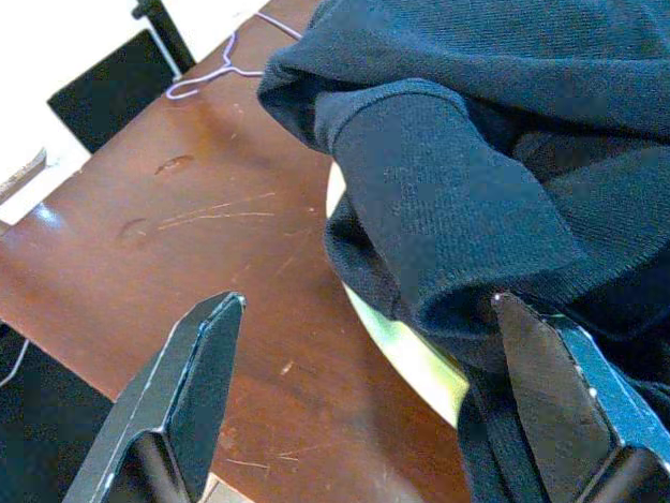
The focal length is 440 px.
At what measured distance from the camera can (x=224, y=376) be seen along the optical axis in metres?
0.094

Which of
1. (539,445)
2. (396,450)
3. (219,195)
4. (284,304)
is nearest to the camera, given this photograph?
(539,445)

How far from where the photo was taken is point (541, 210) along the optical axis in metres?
0.101

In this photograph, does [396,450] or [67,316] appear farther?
[67,316]

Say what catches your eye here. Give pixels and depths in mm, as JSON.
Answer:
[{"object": "dark sweater", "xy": [460, 209], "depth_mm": 101}]

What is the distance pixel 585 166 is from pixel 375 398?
6.57 inches

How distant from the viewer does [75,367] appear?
33.9 cm

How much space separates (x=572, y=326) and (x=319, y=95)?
0.130 m

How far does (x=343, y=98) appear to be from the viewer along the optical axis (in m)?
0.152

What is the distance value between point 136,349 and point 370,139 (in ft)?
0.921

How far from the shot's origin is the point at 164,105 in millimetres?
620

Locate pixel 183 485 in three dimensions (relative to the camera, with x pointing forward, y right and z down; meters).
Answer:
(0.072, -0.025, 0.039)

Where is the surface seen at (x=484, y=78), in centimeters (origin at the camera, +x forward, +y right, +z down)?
(13.2, 4.5, -5.3)

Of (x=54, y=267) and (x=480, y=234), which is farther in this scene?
(x=54, y=267)

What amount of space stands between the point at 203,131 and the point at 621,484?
21.36 inches

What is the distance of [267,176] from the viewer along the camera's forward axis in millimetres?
423

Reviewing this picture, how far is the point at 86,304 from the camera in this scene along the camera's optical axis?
38.7 centimetres

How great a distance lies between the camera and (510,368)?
9.5 centimetres
